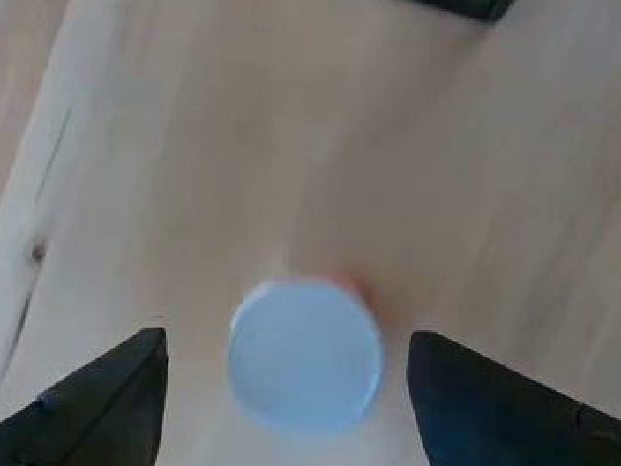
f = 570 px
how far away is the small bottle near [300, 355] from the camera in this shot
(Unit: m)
The camera is 0.093 meters from the small bottle near [300, 355].

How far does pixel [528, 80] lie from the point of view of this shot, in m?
The depth is 0.152 meters.

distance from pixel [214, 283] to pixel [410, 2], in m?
Roughly 0.091 meters.

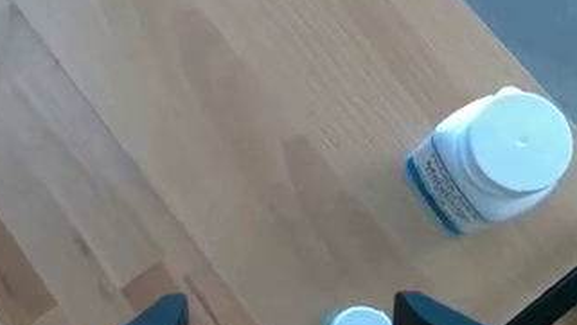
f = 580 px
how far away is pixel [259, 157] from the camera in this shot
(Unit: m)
The camera is 0.307 meters from pixel [259, 157].

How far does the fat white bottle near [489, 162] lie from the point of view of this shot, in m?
The depth is 0.225 meters.

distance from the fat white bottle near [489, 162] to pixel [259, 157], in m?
Roughly 0.122 meters.

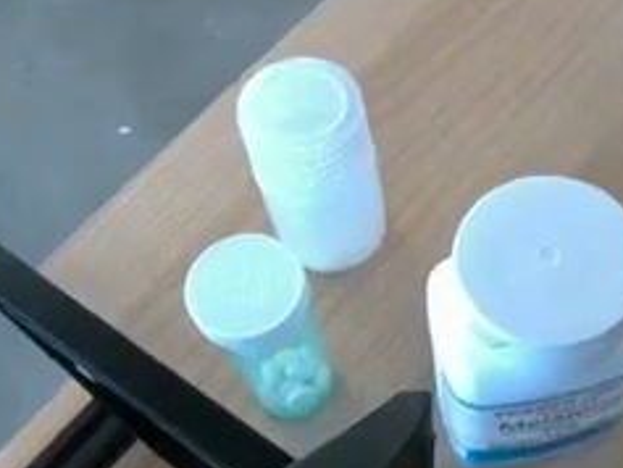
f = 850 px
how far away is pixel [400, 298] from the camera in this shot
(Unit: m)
The camera is 0.259 meters from pixel [400, 298].

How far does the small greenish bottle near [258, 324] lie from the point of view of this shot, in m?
The depth is 0.194 meters.

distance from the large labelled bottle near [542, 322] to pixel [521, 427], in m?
Roughly 0.043 meters.

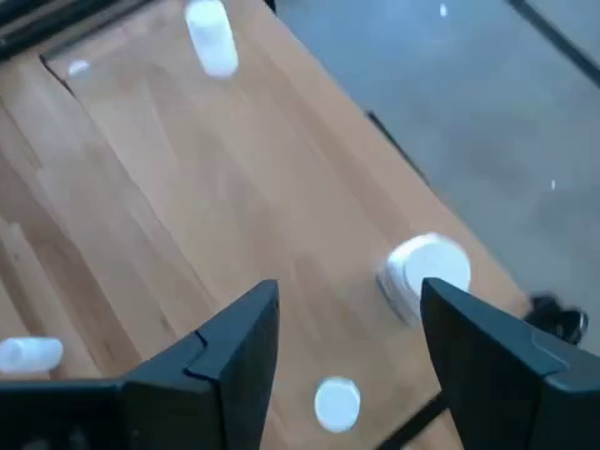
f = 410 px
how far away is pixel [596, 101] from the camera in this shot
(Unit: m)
The camera is 1.476 meters from pixel [596, 101].

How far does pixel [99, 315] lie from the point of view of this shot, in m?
The depth is 0.458 meters.

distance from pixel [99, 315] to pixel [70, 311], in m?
Roughly 0.033 meters.

